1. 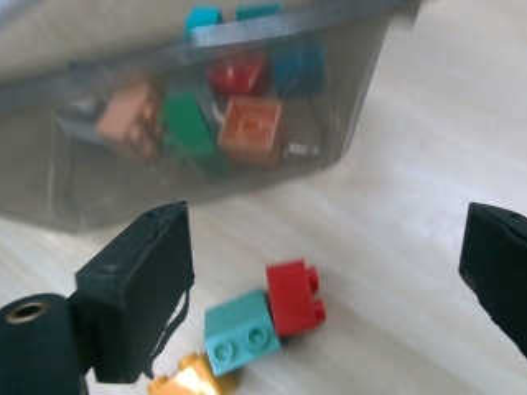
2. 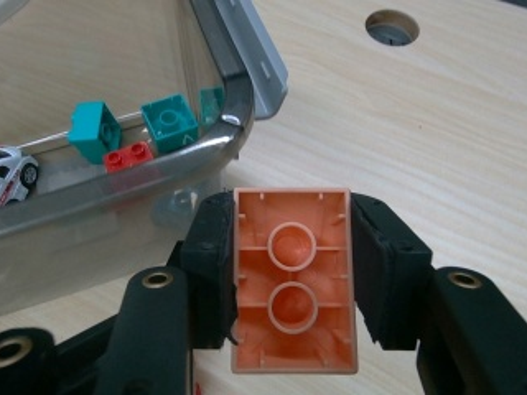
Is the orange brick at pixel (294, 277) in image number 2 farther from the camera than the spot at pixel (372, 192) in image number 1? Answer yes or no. no
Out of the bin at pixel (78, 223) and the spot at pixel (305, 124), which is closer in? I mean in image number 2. bin at pixel (78, 223)
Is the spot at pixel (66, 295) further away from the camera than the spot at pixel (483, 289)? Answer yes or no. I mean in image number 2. yes
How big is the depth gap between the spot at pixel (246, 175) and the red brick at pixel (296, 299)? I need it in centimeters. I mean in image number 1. 3.6
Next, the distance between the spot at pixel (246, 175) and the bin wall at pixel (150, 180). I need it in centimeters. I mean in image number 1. 5.0
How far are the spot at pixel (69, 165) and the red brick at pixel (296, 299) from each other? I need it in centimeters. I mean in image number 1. 11.0
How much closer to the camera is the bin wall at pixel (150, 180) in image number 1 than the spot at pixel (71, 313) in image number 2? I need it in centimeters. 4.4
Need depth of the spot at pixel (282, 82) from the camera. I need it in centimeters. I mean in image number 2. 15.6
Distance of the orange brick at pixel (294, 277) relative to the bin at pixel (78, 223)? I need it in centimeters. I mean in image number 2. 7.3
